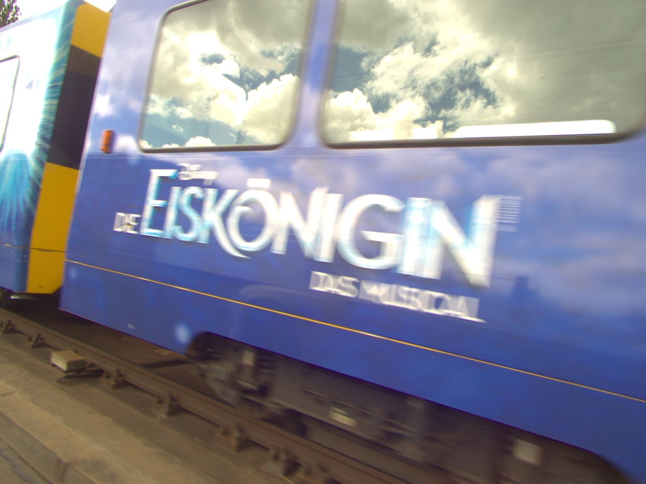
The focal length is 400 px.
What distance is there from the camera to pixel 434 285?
177 centimetres

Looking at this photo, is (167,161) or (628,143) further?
(167,161)

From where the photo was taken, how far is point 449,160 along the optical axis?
1861mm

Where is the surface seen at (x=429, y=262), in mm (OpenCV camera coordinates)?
(494, 91, 1835)

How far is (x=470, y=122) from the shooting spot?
69.7 inches

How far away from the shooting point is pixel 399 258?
1.92 meters

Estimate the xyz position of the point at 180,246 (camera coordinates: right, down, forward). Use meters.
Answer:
(-0.96, 0.03, 2.71)

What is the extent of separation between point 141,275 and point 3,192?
8.48 feet

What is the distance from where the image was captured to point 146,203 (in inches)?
117

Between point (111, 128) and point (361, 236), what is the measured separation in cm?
255

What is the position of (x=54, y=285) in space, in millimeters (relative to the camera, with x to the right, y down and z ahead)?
(-2376, 374, 3587)

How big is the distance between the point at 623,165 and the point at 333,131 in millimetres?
1348

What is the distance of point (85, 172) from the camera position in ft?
11.5

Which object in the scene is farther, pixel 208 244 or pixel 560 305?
pixel 208 244

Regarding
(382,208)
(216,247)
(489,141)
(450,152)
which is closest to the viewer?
(489,141)

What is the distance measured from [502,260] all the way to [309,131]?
58.3 inches

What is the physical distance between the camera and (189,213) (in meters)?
2.67

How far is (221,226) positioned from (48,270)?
2.16 meters

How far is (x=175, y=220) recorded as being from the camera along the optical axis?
110 inches

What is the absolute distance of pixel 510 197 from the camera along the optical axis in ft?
5.41

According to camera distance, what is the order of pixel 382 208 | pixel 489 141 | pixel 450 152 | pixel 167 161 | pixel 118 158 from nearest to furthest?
1. pixel 489 141
2. pixel 450 152
3. pixel 382 208
4. pixel 167 161
5. pixel 118 158

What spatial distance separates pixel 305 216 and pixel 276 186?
0.28m

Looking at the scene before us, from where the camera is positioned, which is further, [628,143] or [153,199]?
[153,199]
